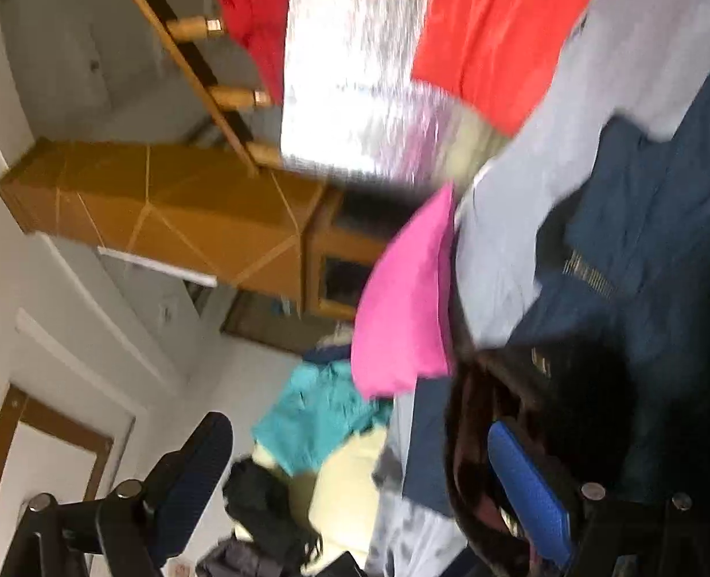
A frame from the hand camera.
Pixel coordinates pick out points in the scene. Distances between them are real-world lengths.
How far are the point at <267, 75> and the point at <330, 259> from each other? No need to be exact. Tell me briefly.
Just about 599 millimeters.
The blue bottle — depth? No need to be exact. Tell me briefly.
I don't see a blue bottle.
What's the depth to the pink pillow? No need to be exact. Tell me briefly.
Maybe 645 millimeters.
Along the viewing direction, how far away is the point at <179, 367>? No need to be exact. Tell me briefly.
3874 millimeters, roughly.
